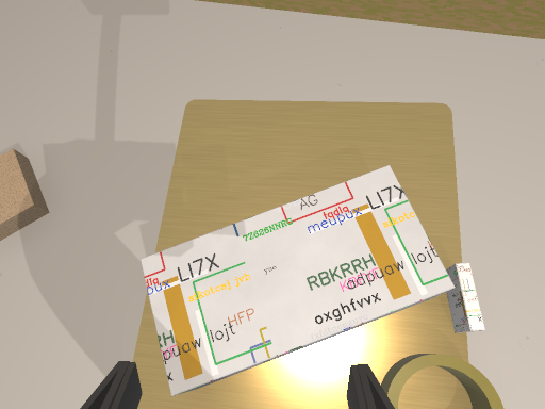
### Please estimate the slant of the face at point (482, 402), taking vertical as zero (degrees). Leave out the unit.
1

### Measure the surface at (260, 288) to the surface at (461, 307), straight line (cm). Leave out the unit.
18.8

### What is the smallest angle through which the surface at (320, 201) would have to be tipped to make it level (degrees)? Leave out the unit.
0

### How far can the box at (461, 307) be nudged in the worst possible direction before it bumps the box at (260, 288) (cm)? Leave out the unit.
1.5

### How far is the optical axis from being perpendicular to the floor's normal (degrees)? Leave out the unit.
68

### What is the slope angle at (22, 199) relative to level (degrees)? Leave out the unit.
0

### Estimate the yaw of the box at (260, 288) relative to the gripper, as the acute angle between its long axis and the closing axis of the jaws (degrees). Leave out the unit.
20

